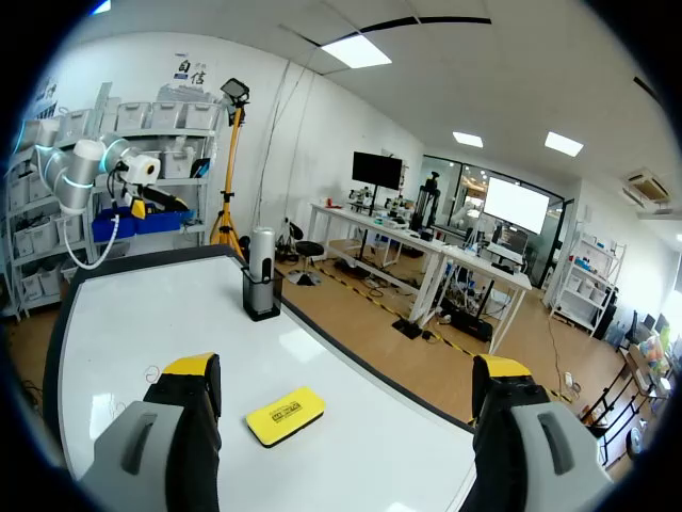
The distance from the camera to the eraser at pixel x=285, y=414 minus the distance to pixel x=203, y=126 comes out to -3.5 ft.
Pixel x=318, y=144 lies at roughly 9.7 ft from the camera.
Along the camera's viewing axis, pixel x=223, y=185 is 7.1 ft out.
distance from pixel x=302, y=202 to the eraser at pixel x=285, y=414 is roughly 10.3 ft
